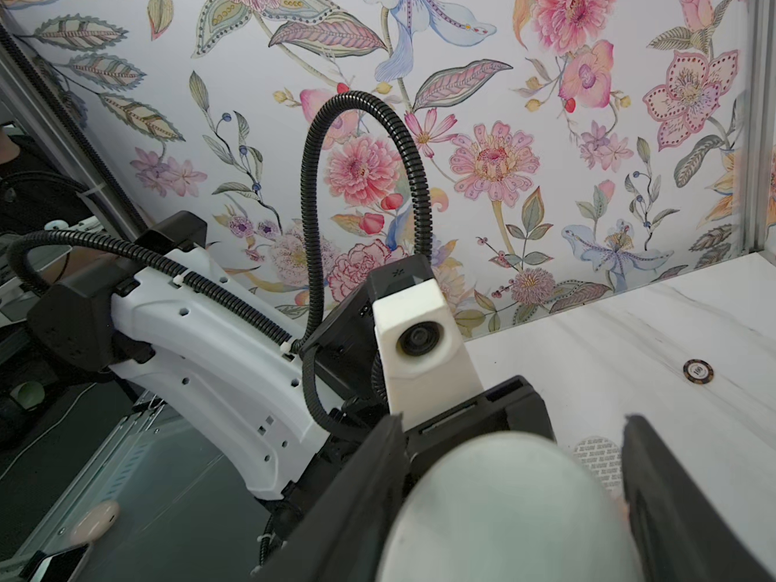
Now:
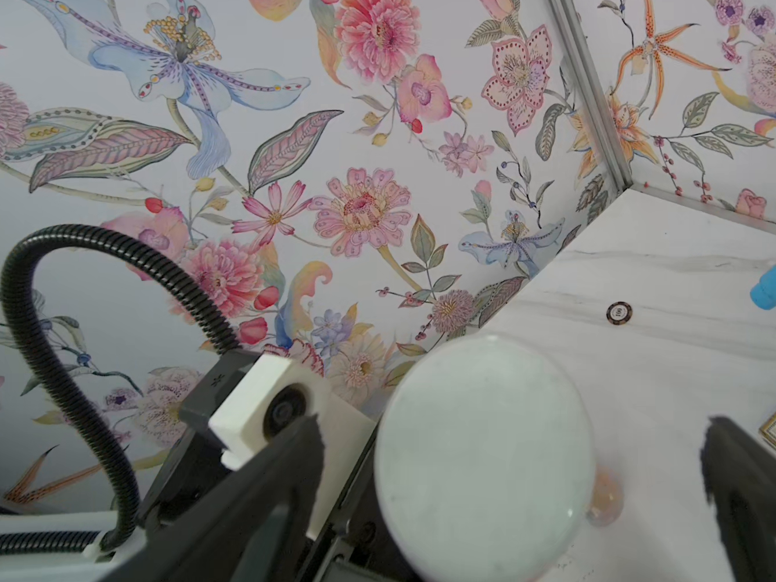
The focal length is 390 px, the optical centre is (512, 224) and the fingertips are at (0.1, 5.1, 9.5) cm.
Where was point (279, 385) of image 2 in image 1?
[430, 316]
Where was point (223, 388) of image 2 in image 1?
[396, 283]
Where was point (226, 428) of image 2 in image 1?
[381, 318]
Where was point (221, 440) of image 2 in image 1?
[375, 325]
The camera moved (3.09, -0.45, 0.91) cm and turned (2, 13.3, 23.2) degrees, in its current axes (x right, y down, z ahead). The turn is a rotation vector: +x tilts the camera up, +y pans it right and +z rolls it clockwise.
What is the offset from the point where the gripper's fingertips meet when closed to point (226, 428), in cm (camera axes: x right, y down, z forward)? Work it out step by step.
In image 1: (381, 318)
Lens distortion: small
With the camera's turn undone = (381, 318) rotated by (-2, -13.3, -23.2) degrees = (329, 411)
Parallax in x = 329 - 226 = 103 px
Pixels from centre = 329 - 512 = -183 px
Depth = (focal length * move right - pixels from centre * move ahead) / parallax = (390 * 3.09 - (-183) * 0.91) / 103 = (1205.1 - (-166.53)) / 103 = 1371.63 / 103 = 13.3 cm
Right of the camera ~ -9.7 cm
Down from the camera ~ 6.6 cm
Offset = (right, down, depth) - fingertips = (-9.7, 6.6, 13.3) - (0.1, 5.1, 9.5) = (-9.8, 1.5, 3.8) cm
Would the fingertips close on that exact spot? no
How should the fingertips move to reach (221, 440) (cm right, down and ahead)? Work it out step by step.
In image 1: (375, 325)
Lens distortion: small
With the camera's turn undone = (375, 325) rotated by (-2, -13.3, -23.2) degrees = (325, 422)
Parallax in x = 325 - 221 = 104 px
Pixels from centre = 325 - 512 = -187 px
Depth = (focal length * move right - pixels from centre * move ahead) / parallax = (390 * 3.09 - (-187) * 0.91) / 104 = (1205.1 - (-170.17)) / 104 = 1375.27 / 104 = 13.2 cm
Right of the camera ~ -9.8 cm
Down from the camera ~ 6.8 cm
Offset = (right, down, depth) - fingertips = (-9.8, 6.8, 13.2) - (0.1, 5.1, 9.5) = (-9.9, 1.7, 3.7) cm
Would the fingertips close on that exact spot? no
